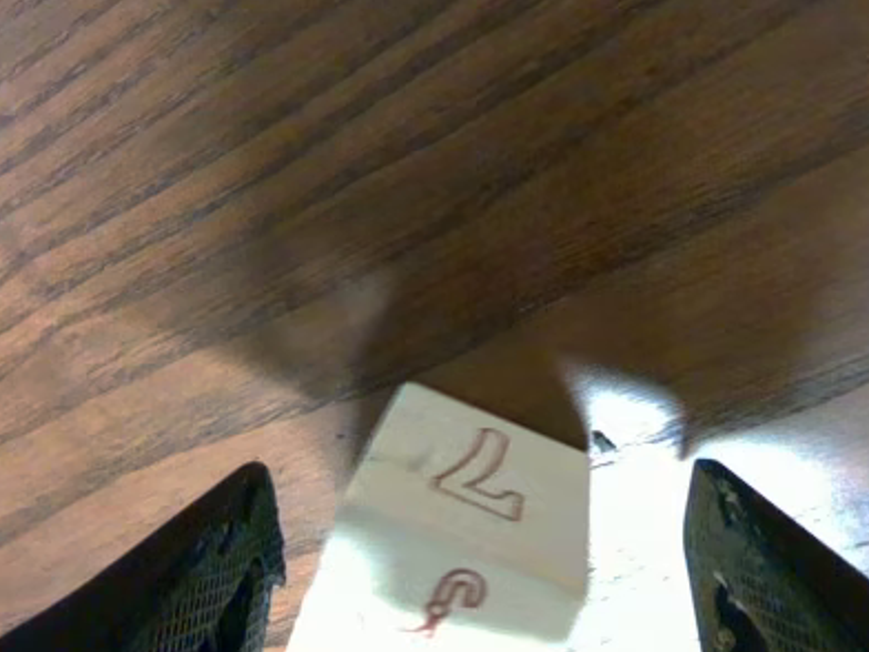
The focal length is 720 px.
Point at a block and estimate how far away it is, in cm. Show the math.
Position in the image: (448, 579)
Edge pixels: (338, 518), (578, 611)
Size in the image = √((578 - 338)² + (611 - 518)²) = 257 px
Real size ≈ 2.9 cm
Distance from the camera = focal length · real size / size in the image = 720 · 2.9 / 257 = 8.1 cm
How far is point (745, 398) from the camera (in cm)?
10.1
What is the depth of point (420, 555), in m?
0.082
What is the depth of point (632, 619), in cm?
11.5
